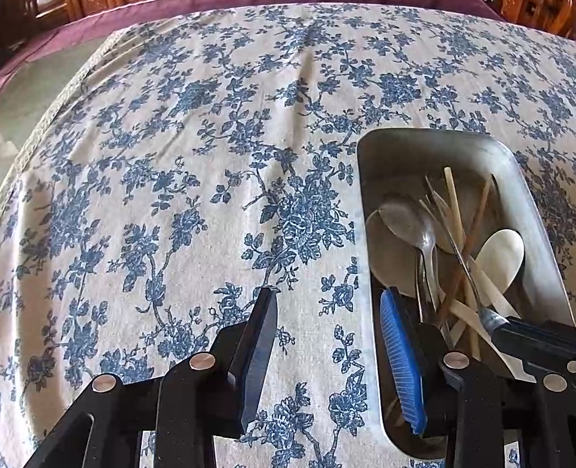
Depth to the spot at (573, 335), please. I need it in cm. Just the number.
=> 11.4
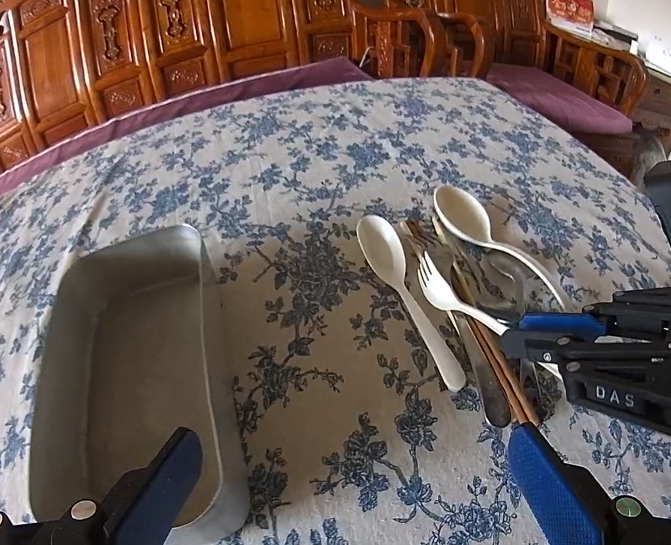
Depth to the spot at (258, 474), please. I need it in cm. Just the number.
=> 18.8
